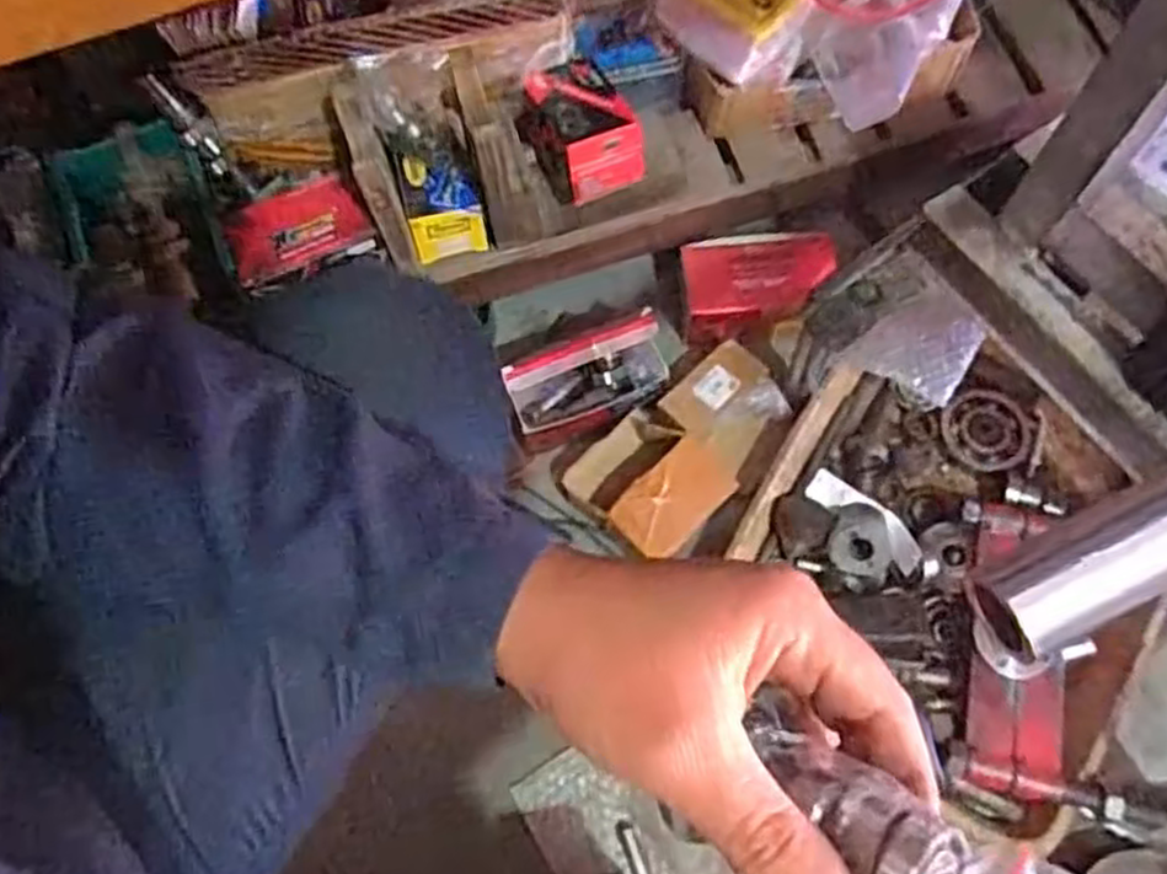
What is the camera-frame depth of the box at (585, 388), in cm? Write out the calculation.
Opposite edges: (512, 411), (660, 349)
Real size across the view ~ 12.4 cm
Apparent size = sqrt((660 - 512)**2 + (411 - 349)**2) = 160 px
Focal length ~ 940 px
Depth = focal length * real size / apparent size = 940 * 12.4 / 160 = 72.8 cm
